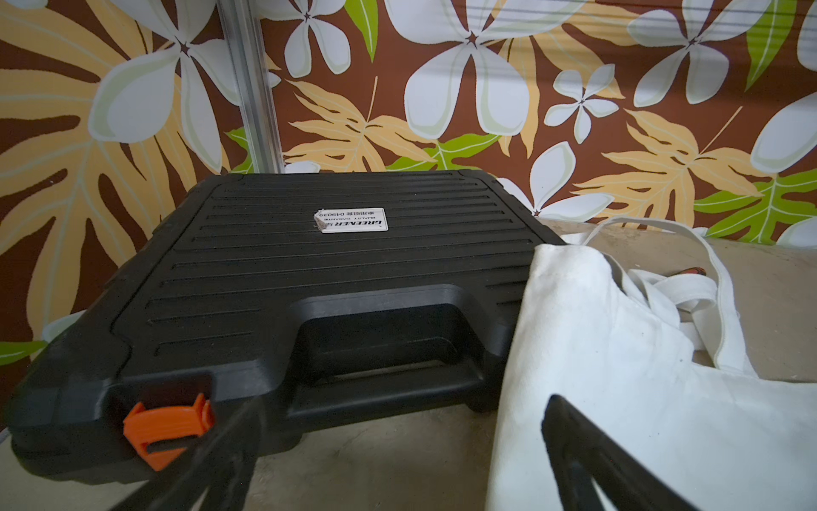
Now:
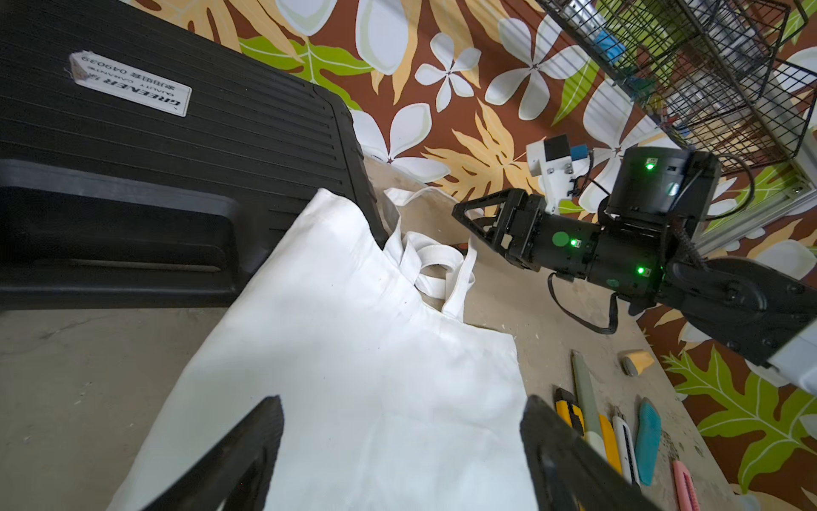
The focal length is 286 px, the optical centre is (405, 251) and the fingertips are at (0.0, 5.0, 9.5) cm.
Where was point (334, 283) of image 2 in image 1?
[598, 349]
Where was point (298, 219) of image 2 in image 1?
[530, 283]
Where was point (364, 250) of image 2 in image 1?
[612, 300]
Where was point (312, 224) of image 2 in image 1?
[554, 283]
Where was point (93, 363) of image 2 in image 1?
[375, 480]
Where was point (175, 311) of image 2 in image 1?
[419, 415]
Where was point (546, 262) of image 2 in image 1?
out of view
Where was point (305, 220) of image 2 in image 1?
[541, 282]
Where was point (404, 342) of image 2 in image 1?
[686, 421]
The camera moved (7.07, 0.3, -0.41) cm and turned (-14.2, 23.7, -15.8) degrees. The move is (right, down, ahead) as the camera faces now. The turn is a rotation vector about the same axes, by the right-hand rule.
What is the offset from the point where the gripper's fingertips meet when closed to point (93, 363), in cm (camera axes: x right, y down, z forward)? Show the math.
In image 1: (375, 480)
Lens distortion: small
Corrected for the turn = (375, 480) rotated by (14.2, -23.7, 15.8) degrees = (202, 377)
Shift in x = 202 - 93 = 109 px
Pixels from centre = 202 - 405 = -203 px
Depth = (focal length * move right - pixels from centre * move ahead) / shift = (286 * 7.07 - (-203) * (-0.41)) / 109 = (2022.02 - 83.23) / 109 = 1938.79 / 109 = 17.8 cm
Right of the camera ~ -19.5 cm
Down from the camera ~ 6.5 cm
From the fingertips = (right, down, depth) - fingertips = (-19.5, 6.5, 17.8) - (0.0, 5.0, 9.5) = (-19.5, 1.5, 8.3) cm
Would the fingertips close on that exact spot? no
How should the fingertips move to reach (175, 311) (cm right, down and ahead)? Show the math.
In image 1: (419, 415)
Lens distortion: small
Corrected for the turn = (419, 415) rotated by (14.2, -23.7, 15.8) degrees = (265, 323)
Shift in x = 265 - 175 = 90 px
Pixels from centre = 265 - 405 = -140 px
Depth = (focal length * move right - pixels from centre * move ahead) / shift = (286 * 7.07 - (-140) * (-0.41)) / 90 = (2022.02 - 57.4) / 90 = 1964.62 / 90 = 21.8 cm
Right of the camera ~ -17.6 cm
Down from the camera ~ 4.3 cm
From the fingertips = (right, down, depth) - fingertips = (-17.6, 4.3, 21.8) - (0.0, 5.0, 9.5) = (-17.6, -0.7, 12.3) cm
Would the fingertips close on that exact spot? no
